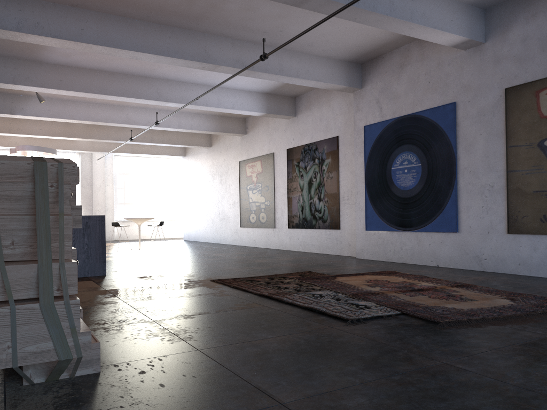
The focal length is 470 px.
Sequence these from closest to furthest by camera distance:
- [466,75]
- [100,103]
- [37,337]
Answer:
[37,337], [466,75], [100,103]

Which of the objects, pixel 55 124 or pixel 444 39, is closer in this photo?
pixel 444 39

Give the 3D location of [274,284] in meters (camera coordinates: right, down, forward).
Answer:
(-0.24, 0.89, 6.09)

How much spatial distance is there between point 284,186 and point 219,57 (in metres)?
5.20

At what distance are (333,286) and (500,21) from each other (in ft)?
15.3

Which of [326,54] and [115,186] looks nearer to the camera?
[326,54]

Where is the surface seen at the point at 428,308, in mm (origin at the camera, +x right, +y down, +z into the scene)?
(1208, 836, 4229)

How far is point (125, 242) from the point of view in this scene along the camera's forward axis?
18.5 meters

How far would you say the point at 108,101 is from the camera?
40.4 feet

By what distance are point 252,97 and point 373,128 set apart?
3602mm

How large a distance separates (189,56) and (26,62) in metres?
3.65

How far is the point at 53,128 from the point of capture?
1447cm

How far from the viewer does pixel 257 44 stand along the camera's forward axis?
8.39 meters

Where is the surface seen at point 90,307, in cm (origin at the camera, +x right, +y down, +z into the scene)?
(-205, 93, 476)

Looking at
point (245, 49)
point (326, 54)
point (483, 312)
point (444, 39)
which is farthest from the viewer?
point (326, 54)

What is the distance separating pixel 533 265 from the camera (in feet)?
21.5

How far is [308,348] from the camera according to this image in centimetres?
314

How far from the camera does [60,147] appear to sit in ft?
56.2

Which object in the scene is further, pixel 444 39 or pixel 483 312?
pixel 444 39

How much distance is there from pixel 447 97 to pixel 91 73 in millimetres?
6979

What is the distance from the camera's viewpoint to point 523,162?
6648mm

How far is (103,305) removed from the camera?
4862 millimetres

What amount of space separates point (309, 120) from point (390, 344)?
9.07 m
